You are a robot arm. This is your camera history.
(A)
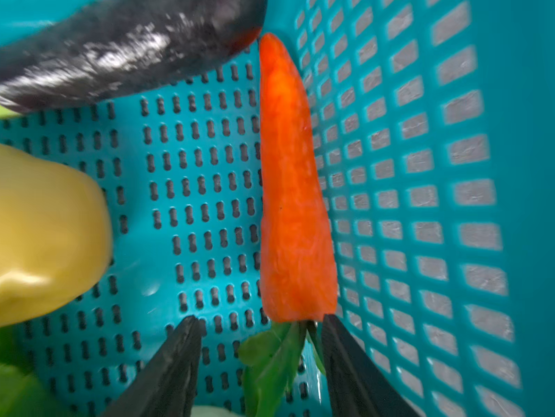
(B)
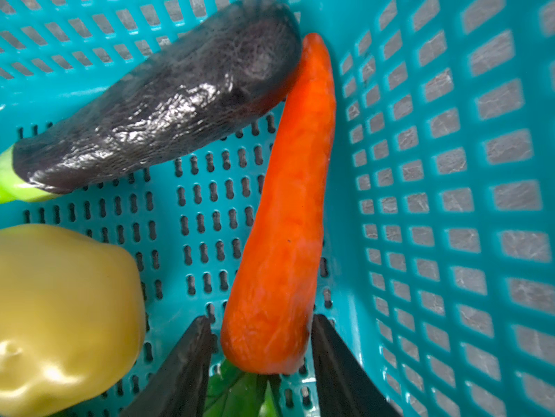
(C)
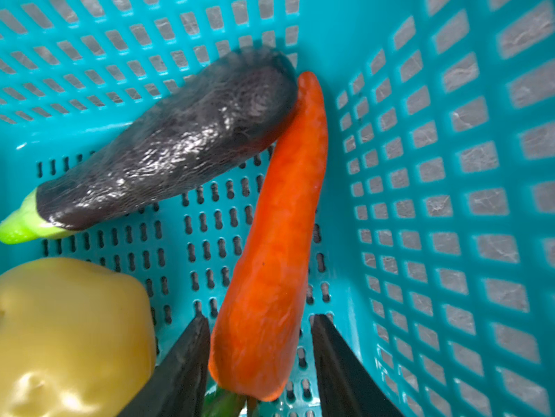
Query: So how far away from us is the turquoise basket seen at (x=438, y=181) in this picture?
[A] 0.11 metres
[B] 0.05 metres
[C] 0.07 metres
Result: C
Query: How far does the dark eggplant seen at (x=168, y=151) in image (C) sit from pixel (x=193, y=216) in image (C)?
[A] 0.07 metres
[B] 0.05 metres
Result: B
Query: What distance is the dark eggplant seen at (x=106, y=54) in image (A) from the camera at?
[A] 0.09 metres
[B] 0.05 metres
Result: A
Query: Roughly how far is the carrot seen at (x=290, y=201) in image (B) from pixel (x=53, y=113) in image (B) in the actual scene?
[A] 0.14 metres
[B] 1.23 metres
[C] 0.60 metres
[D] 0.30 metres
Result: A
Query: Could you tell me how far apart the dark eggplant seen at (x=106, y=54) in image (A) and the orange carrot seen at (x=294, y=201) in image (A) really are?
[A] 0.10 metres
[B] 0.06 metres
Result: A
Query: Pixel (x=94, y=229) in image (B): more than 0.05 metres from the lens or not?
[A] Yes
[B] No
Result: A
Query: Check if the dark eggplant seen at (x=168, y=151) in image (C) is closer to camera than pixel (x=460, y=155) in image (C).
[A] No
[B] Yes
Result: A
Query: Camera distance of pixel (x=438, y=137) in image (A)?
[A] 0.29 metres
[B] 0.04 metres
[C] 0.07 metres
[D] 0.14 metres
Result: C
